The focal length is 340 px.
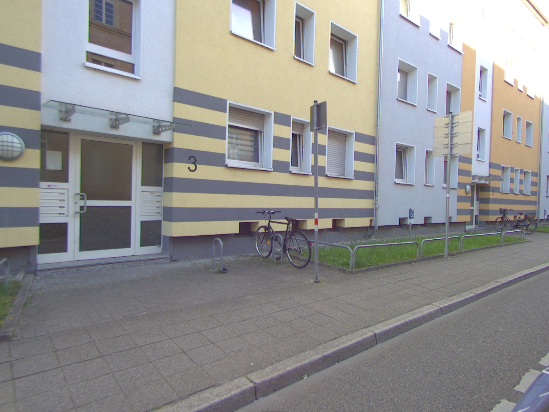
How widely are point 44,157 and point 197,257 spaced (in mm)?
3168

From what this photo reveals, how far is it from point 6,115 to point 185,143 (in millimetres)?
2720

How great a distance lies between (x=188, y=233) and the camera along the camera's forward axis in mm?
6736

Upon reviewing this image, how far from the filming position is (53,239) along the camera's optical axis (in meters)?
5.71

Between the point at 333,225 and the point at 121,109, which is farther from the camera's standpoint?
the point at 333,225

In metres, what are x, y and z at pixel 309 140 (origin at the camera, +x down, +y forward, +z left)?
(-1.68, 9.02, -0.93)

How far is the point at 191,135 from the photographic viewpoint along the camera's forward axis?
22.2 ft

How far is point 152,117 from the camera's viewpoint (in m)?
6.28

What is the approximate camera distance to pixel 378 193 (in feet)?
35.0

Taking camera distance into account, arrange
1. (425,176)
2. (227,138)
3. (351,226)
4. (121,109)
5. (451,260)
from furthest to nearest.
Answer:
(425,176) → (351,226) → (451,260) → (227,138) → (121,109)

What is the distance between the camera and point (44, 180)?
5.59 meters

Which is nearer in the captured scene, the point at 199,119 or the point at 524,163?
the point at 199,119

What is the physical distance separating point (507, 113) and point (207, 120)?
59.1ft

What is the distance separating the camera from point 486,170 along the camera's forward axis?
52.6ft

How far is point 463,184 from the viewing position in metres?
14.4

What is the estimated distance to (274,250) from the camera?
23.4 ft

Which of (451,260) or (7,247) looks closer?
(7,247)

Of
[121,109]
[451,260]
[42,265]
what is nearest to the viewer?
[42,265]

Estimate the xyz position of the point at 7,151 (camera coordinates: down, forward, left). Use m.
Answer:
(-0.75, 4.86, 3.77)

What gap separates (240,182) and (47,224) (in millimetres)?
3604

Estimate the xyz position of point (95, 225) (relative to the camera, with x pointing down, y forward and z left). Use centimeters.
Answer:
(33, 610, 317)

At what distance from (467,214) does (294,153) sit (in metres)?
9.80

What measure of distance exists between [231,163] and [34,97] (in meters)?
3.73
